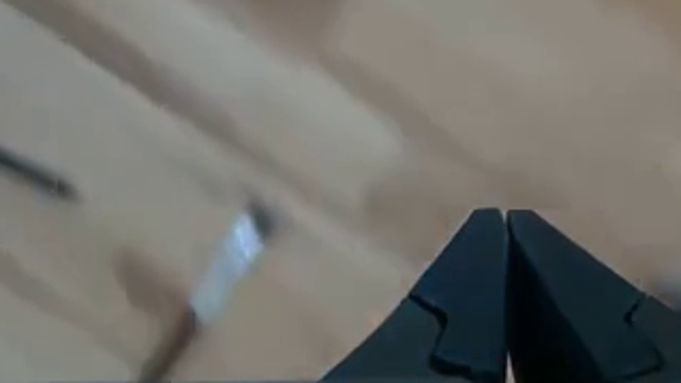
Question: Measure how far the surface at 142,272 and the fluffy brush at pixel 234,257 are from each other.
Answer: Estimated: 4.0 centimetres.

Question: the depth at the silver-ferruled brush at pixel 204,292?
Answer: Its depth is about 29.6 centimetres.

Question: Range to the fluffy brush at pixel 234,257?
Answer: Around 29.3 centimetres.

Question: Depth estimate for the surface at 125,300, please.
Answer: Maybe 30.5 centimetres.

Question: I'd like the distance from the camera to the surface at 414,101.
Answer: It's 27.4 centimetres away.

